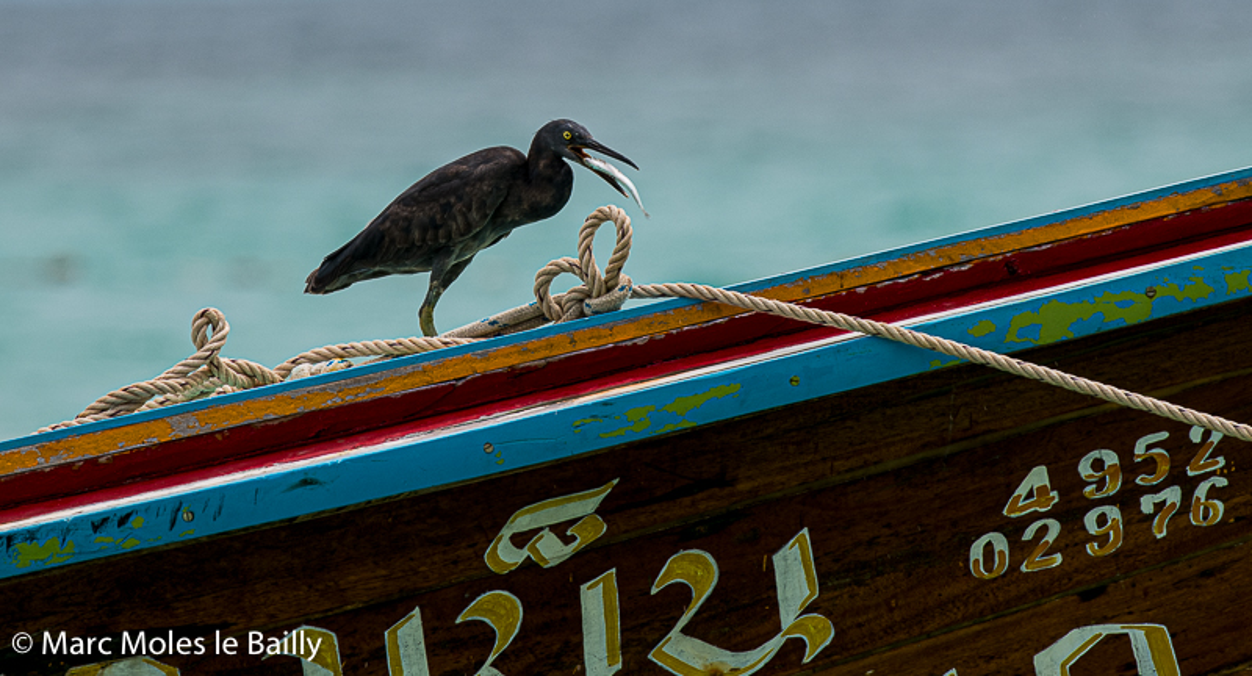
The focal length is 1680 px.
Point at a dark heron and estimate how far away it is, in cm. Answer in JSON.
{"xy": [467, 213], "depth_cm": 250.1}
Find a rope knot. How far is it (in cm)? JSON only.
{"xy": [589, 273], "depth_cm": 202.7}
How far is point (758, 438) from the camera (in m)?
1.902
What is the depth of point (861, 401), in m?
1.930
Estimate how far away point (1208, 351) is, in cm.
204.7
